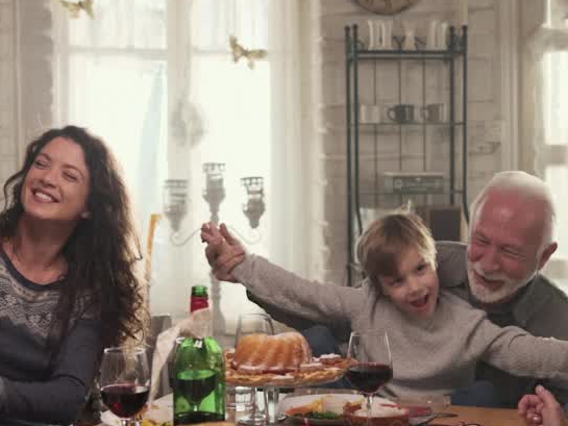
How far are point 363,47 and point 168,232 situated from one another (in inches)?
42.4

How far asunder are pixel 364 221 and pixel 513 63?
35.7 inches

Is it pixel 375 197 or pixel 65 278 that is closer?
pixel 65 278

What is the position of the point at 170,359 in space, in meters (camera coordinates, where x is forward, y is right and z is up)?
(2.08, -0.21, -0.27)

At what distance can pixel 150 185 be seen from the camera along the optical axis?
15.2ft

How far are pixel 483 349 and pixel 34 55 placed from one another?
102 inches

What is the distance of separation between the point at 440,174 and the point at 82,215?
2.12 m

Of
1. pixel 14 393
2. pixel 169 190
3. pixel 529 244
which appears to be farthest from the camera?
pixel 169 190

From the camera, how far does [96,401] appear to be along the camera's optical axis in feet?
9.00

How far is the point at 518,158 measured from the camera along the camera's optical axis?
4.69 meters

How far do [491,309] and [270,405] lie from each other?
0.82 meters

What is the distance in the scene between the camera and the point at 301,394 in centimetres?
263

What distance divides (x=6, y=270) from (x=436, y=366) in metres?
1.02

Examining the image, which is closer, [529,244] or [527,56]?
[529,244]

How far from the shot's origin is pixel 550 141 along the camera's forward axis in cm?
462

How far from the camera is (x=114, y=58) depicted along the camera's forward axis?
4.62 metres

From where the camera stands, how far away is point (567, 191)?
4.59 metres

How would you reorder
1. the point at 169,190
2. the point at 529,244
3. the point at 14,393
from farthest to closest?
the point at 169,190 → the point at 529,244 → the point at 14,393

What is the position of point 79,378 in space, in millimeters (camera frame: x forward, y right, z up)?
(2483, -449, -364)

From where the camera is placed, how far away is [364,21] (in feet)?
15.4

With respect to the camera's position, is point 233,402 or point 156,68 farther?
point 156,68

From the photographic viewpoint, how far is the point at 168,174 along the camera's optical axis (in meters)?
4.64

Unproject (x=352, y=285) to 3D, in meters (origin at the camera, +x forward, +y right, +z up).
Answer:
(4.55, 0.27, -0.29)
